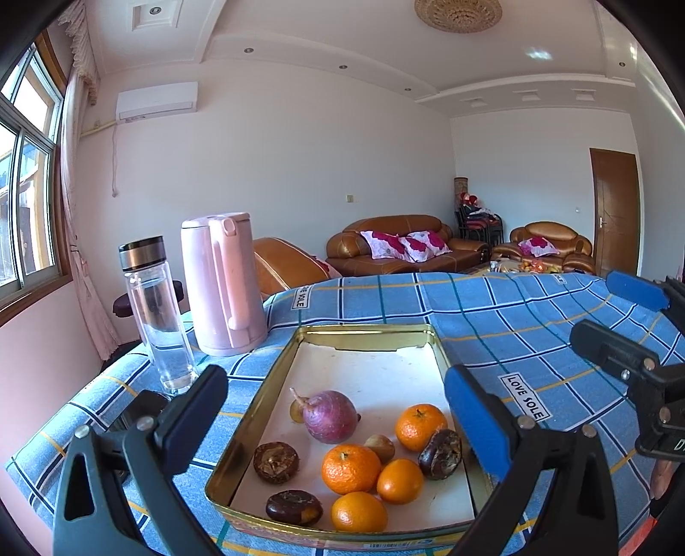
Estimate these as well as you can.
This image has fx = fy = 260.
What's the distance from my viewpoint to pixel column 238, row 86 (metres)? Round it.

1.9

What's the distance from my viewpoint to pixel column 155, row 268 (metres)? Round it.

0.3

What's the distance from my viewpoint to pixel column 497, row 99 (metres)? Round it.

2.6

